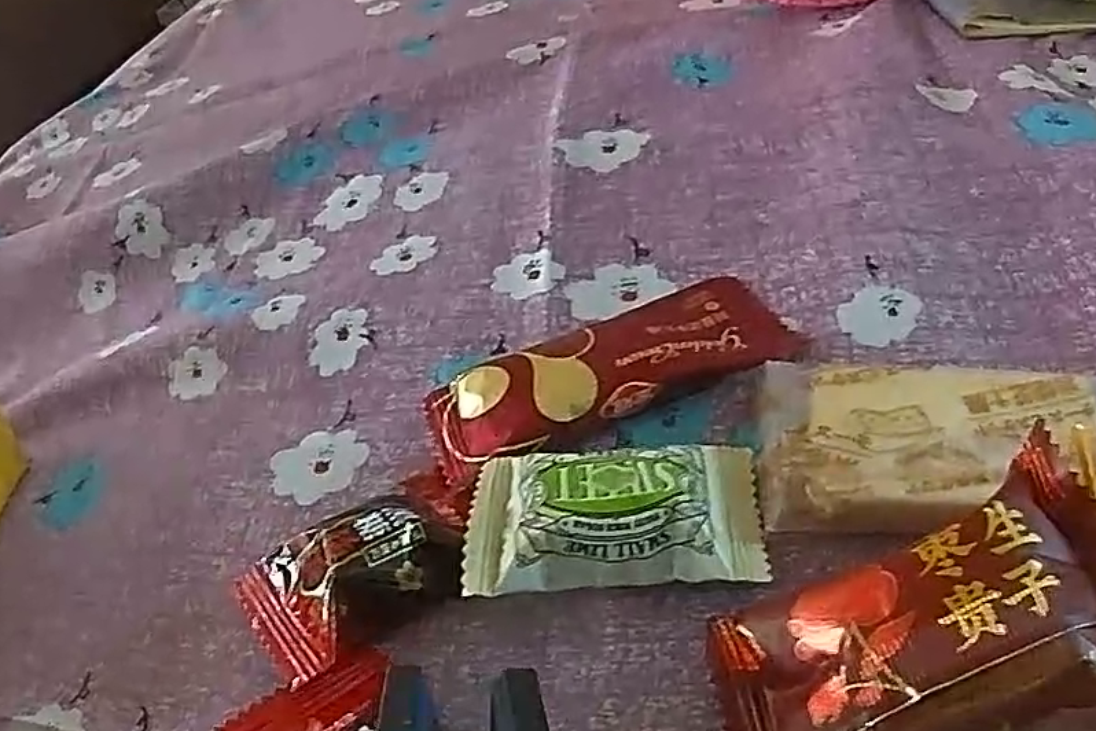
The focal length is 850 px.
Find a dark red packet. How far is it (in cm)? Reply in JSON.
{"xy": [548, 393], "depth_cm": 17.8}
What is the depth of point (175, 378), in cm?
24.6
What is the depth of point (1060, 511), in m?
0.109
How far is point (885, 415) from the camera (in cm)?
14.9
